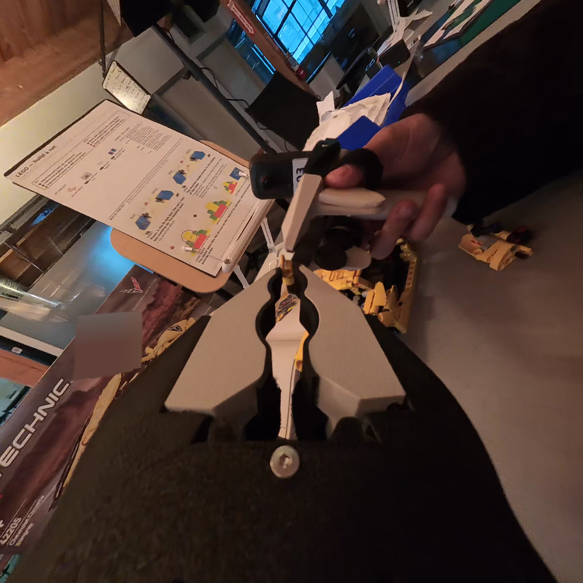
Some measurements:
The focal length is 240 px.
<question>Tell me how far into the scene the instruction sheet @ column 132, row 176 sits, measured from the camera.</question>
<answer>About 52 cm</answer>
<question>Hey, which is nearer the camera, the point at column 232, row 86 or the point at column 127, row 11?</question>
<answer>The point at column 127, row 11</answer>
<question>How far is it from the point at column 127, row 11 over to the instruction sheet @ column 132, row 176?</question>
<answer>About 44 cm</answer>
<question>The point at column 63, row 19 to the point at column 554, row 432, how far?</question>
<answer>About 536 cm</answer>
